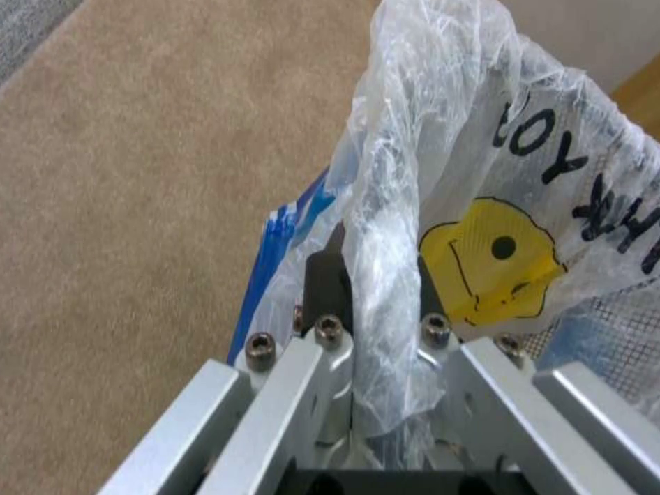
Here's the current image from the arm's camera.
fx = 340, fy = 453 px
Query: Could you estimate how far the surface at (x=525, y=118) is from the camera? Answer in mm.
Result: Approximately 162 mm.
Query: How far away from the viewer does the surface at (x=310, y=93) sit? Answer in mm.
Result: Estimated at 713 mm.
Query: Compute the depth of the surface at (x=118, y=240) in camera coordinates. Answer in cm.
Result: Depth: 44.9 cm.
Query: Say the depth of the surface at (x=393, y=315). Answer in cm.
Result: It's 10.0 cm away.
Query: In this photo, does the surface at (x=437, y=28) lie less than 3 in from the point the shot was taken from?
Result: No.
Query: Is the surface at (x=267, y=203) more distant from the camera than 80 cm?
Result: No.
